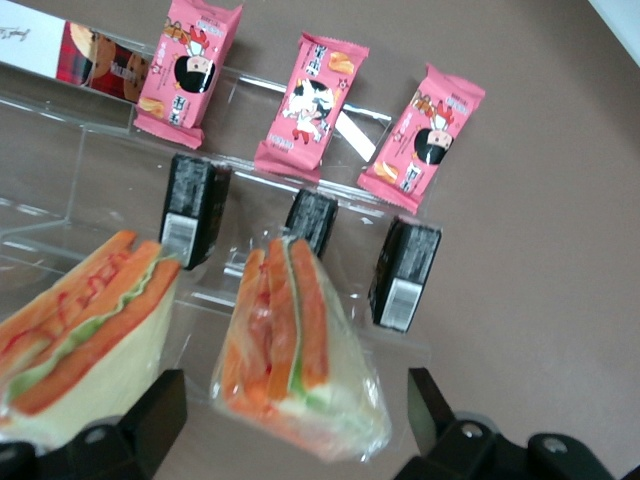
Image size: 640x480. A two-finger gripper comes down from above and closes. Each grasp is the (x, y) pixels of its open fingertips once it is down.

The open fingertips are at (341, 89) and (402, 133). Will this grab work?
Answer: No

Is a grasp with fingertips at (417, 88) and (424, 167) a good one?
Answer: No

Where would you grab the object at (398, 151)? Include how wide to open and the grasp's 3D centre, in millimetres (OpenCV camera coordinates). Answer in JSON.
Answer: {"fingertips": [[381, 119], [448, 159]], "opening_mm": 70, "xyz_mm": [81, -90, 343]}

